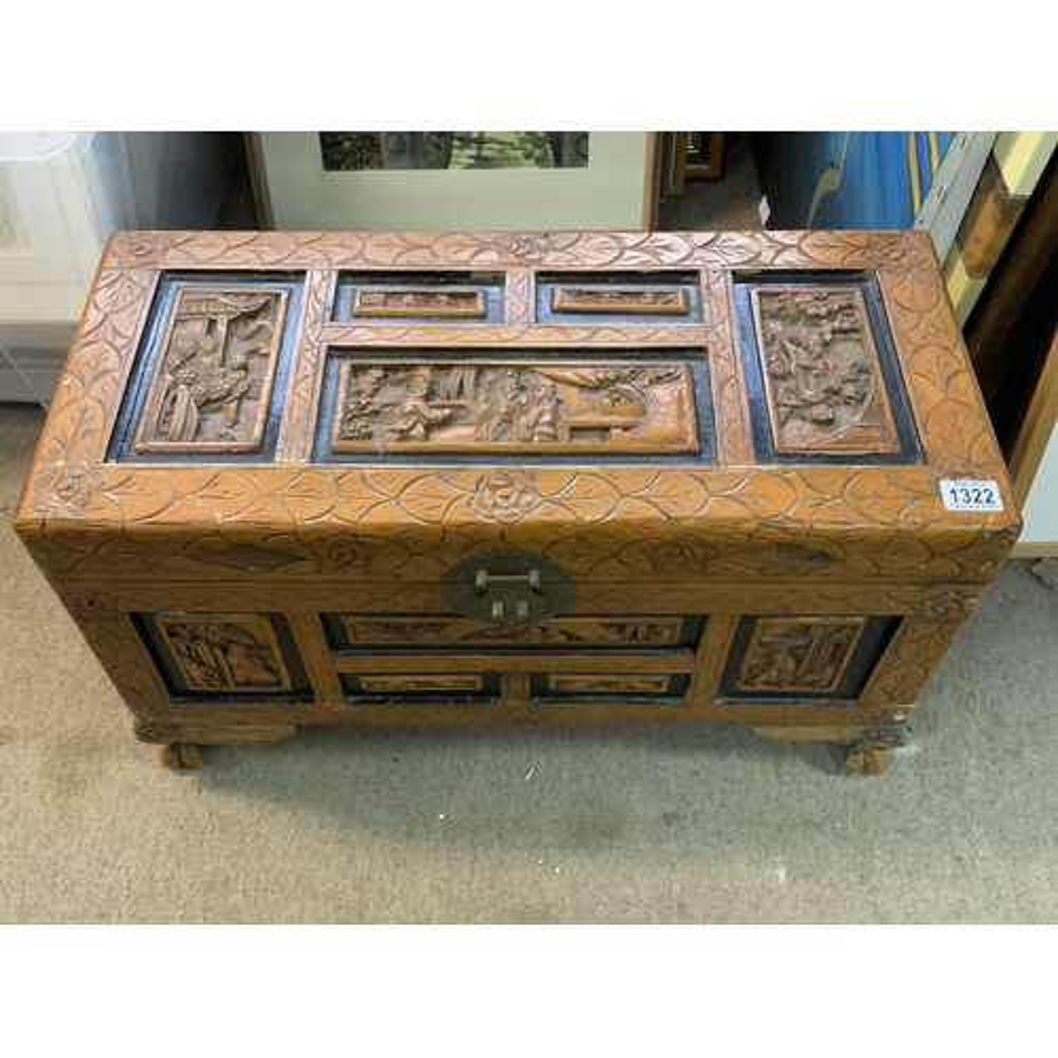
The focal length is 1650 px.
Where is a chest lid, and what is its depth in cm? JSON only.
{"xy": [517, 411], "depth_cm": 128.0}
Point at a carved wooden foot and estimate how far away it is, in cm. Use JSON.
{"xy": [855, 737], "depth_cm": 142.4}
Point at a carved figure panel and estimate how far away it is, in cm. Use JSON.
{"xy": [513, 407], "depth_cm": 128.2}
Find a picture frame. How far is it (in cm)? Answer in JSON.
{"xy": [453, 191], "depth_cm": 175.0}
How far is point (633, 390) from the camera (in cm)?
129.3
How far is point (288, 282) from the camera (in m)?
1.36
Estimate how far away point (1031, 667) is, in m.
1.53
